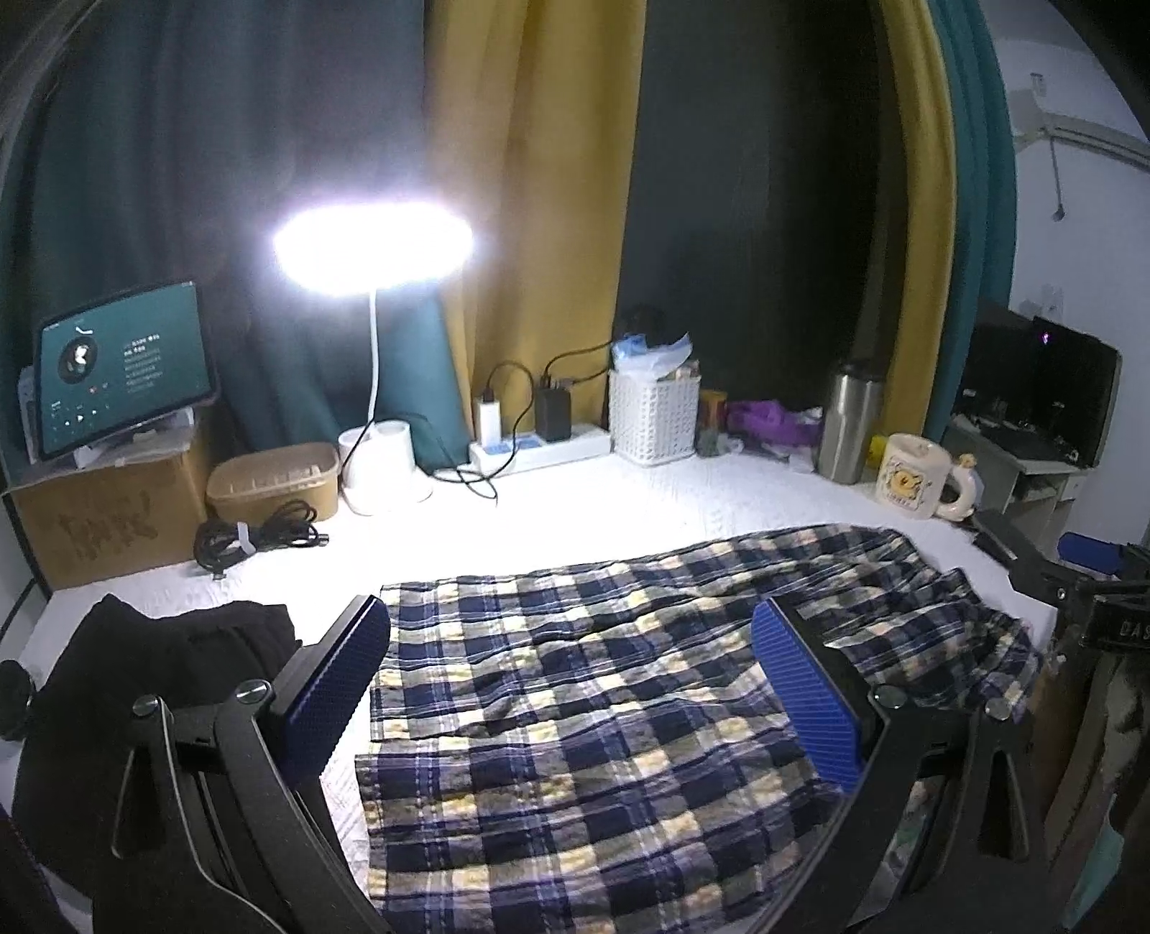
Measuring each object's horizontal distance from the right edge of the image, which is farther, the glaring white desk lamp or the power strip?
the glaring white desk lamp

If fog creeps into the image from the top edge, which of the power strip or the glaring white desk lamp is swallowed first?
the glaring white desk lamp

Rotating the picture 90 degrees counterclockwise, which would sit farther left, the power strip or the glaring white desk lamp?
the glaring white desk lamp

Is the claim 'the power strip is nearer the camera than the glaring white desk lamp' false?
yes

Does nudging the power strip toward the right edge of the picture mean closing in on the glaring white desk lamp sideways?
no

